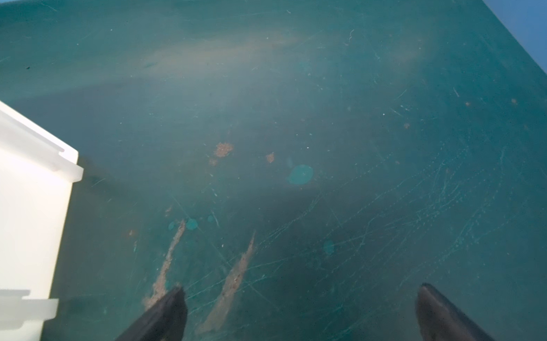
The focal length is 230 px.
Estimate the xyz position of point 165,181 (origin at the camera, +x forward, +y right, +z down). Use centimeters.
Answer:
(19.6, -8.5, 0.8)

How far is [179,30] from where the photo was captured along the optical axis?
0.287 metres

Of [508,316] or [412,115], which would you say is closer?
[508,316]

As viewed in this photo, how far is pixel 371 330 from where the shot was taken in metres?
0.134

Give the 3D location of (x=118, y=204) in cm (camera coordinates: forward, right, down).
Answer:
(19.1, -11.7, 2.4)

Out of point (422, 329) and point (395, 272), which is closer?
point (422, 329)

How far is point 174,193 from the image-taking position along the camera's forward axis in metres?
0.190

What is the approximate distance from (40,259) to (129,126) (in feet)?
0.364

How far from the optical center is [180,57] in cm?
26.3

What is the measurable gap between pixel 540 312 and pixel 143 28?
1.404 feet

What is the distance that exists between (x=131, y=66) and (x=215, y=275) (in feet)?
0.750

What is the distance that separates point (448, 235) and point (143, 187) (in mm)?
228

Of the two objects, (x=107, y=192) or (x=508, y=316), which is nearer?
(x=508, y=316)

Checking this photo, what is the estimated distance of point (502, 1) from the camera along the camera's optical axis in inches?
9.51

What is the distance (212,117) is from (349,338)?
0.624 feet

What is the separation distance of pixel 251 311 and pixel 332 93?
7.08 inches

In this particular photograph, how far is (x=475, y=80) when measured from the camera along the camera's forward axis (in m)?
0.207

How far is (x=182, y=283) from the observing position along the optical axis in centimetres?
16.0

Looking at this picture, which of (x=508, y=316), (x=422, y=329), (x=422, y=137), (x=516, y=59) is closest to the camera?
(x=422, y=329)

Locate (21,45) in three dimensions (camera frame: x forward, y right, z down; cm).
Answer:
(30.1, -29.2, -13.6)

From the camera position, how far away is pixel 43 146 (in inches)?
6.82

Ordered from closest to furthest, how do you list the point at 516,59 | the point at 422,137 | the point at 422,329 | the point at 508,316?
the point at 422,329
the point at 508,316
the point at 422,137
the point at 516,59

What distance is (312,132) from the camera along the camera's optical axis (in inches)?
7.92
